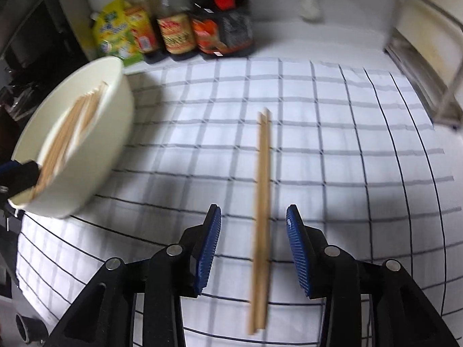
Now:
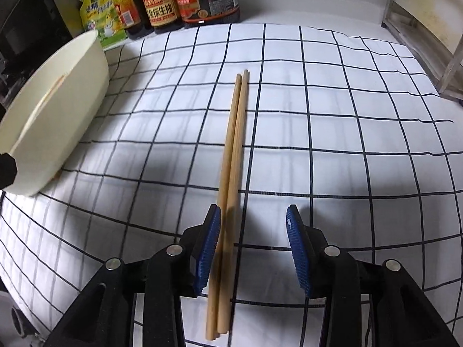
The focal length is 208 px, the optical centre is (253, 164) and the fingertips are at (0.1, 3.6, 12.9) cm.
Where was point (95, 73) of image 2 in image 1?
[121, 99]
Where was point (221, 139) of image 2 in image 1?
[250, 175]
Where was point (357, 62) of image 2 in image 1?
[362, 98]
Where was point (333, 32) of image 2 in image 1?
[340, 68]
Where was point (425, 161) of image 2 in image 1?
[416, 188]
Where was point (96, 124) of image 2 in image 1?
[128, 153]
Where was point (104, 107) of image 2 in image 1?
[133, 136]
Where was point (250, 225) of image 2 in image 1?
[280, 245]
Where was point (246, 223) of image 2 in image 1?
[277, 244]
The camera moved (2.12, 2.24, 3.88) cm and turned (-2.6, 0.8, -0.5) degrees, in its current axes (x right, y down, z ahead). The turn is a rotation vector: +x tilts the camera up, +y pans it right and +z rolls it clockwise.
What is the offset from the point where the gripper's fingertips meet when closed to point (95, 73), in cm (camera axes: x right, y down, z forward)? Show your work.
Same point in image 1: (121, 99)
Lens distortion: too large to triangulate
Estimated depth ≈ 17.7 cm
Right of the camera ≈ -18.9 cm
Down from the camera ≈ -10.9 cm
Offset = (right, down, depth) − fingertips = (-18.9, -10.9, 17.7) − (0.1, 3.6, 12.9) = (-19.0, -14.5, 4.8) cm
Would the fingertips close on that exact spot? no
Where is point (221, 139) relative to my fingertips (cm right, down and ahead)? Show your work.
Same point in image 1: (250, 175)
Lens distortion: small
Corrected for the turn = (250, 175) rotated by (2.6, -0.8, 0.5) degrees = (247, 166)
Shift in y = 166 − 139 = 27 px
Pixels from centre = 166 − 164 = 2 px
Depth = (focal length × move down − pixels from centre × move ahead) ÷ shift = (208 × 2.24 − 2 × 3.88) ÷ 27 = (465.92 − 7.76) ÷ 27 = 458.16 ÷ 27 = 17.0 cm
Right of the camera = (x − centre x) × depth ÷ focal length = (221 − 253) × 17.0 ÷ 208 = -2.6 cm
Down from the camera = (y − centre y) × depth ÷ focal length = (139 − 164) × 17.0 ÷ 208 = -2.0 cm
Offset = (right, down, depth) − fingertips = (-2.6, -2.0, 17.0) − (0.1, 3.6, 12.9) = (-2.7, -5.6, 4.1) cm
Would the fingertips close on that exact spot? no
